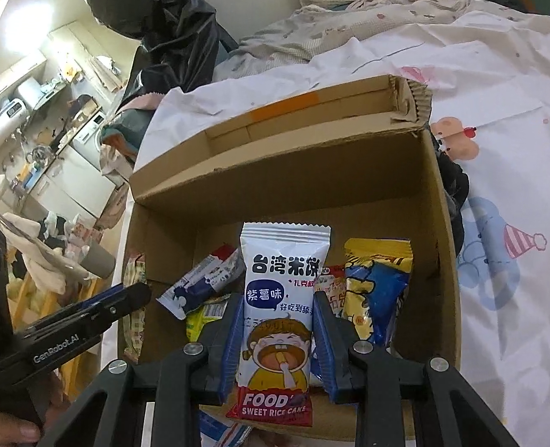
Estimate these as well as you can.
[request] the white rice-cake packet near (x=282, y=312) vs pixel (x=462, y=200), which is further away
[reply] pixel (x=462, y=200)
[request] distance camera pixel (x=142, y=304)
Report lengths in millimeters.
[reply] about 173 mm
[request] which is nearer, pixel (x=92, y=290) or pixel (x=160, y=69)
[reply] pixel (x=160, y=69)
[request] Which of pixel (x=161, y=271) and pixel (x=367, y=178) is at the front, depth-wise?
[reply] pixel (x=367, y=178)
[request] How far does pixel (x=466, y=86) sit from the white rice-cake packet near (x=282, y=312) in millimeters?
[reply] about 451 mm
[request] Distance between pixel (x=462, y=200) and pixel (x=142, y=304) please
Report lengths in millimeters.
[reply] about 317 mm
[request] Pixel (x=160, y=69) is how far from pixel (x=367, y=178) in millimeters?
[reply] about 686 mm
